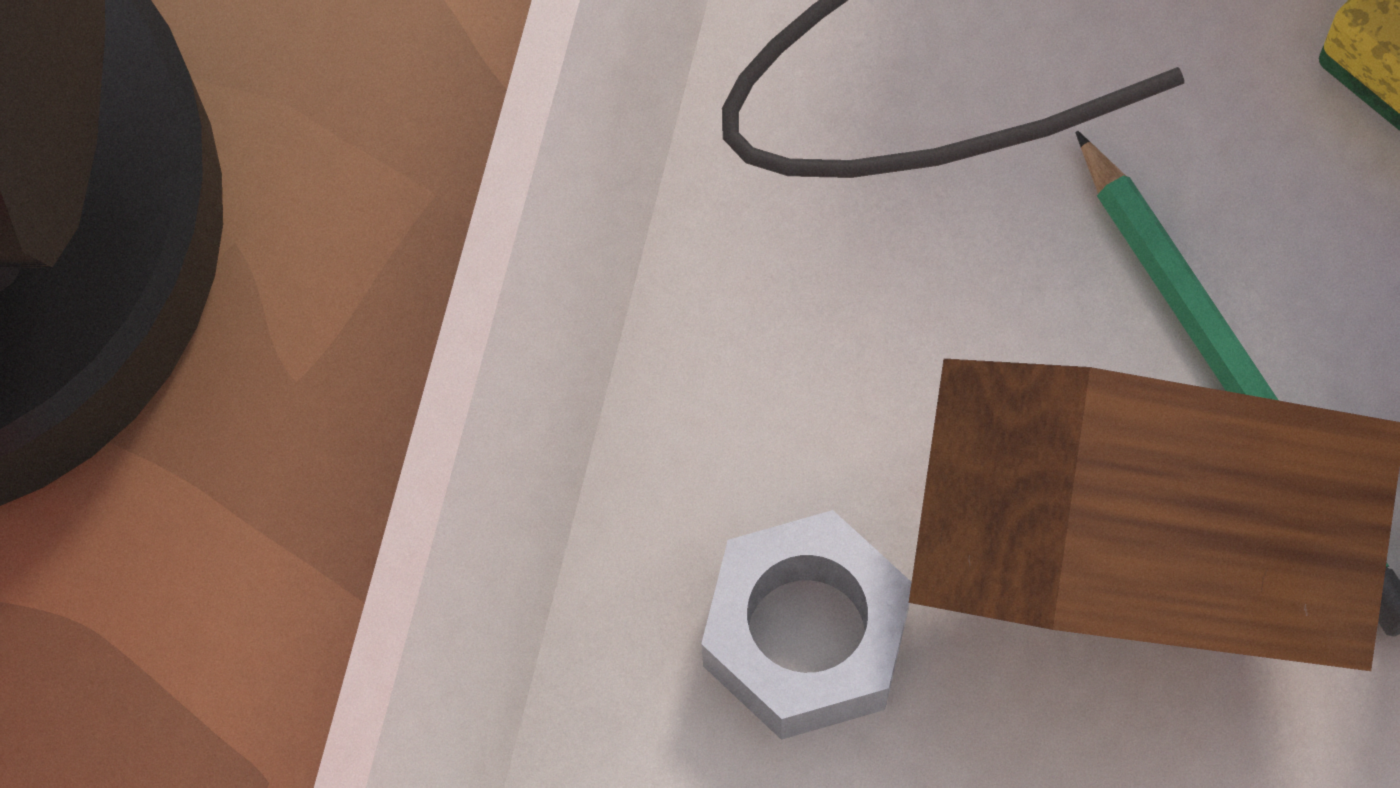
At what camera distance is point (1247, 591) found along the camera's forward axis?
2.004 ft

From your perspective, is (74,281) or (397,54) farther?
(397,54)

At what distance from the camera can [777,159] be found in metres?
0.59

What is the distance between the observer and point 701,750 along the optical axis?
66.5 cm

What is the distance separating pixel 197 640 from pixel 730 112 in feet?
0.56

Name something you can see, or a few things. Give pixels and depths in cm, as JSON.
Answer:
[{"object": "block", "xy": [1156, 512], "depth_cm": 60.0}]

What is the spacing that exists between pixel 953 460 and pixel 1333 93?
142 mm

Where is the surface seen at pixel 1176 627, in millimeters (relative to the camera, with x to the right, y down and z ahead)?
(89, 43, 603)

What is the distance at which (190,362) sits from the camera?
2.284ft

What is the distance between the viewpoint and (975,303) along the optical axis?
0.69 metres

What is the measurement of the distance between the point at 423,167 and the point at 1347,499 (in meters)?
0.22

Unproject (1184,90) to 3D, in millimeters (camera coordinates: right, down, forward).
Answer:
(106, -66, 708)

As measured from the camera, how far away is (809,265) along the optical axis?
0.70 m

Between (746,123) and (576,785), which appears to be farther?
(746,123)

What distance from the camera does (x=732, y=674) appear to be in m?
0.65

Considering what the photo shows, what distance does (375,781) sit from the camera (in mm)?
503

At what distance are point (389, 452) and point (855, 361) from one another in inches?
3.97
